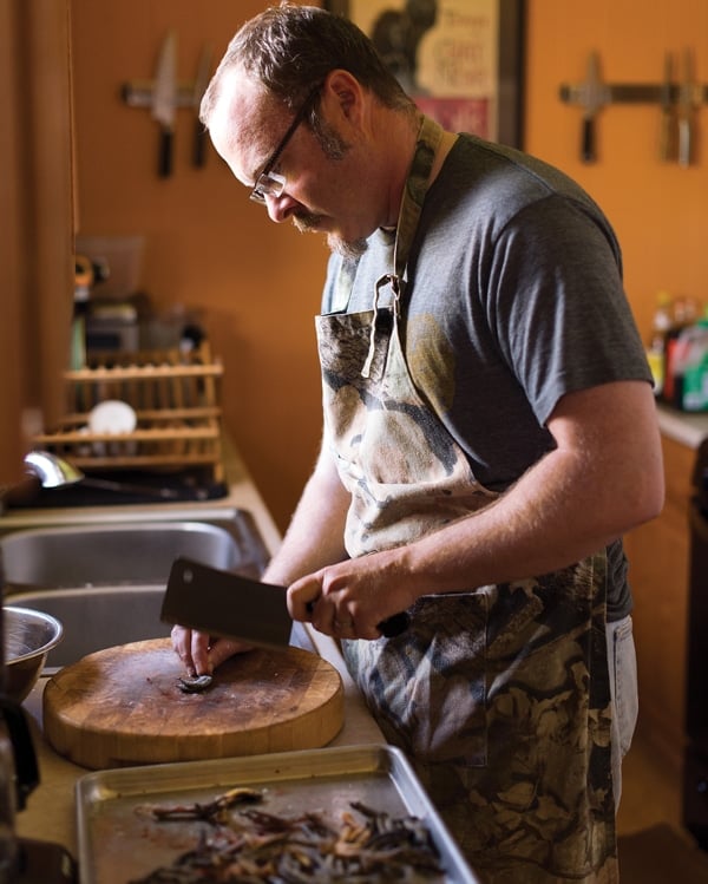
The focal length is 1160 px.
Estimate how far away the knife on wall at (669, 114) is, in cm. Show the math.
Edge pixels: (669, 53), (669, 162)
Physical size ~ 29.9 cm
Apparent size = 162 - 53 = 109 px
Distance = focal length * physical size / apparent size = 1160 * 29.9 / 109 = 318.2 cm
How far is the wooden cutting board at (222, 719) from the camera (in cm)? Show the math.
Edge pixels: (43, 712), (343, 685)
Physical size ~ 30.5 cm
Apparent size = sqrt((343 - 43)**2 + (712 - 685)**2) = 301 px
Distance = focal length * physical size / apparent size = 1160 * 30.5 / 301 = 117.5 cm
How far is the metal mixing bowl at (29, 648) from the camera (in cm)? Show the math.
Edge pixels: (18, 607), (20, 703)
Physical size ~ 11.0 cm
Apparent size = sqrt((20 - 18)**2 + (703 - 607)**2) = 96 px
Distance = focal length * physical size / apparent size = 1160 * 11.0 / 96 = 132.9 cm
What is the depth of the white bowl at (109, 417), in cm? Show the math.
Edge pixels: (87, 417), (137, 417)
Physical size ~ 10.4 cm
Apparent size = 137 - 87 = 50 px
Distance = focal length * physical size / apparent size = 1160 * 10.4 / 50 = 241.3 cm
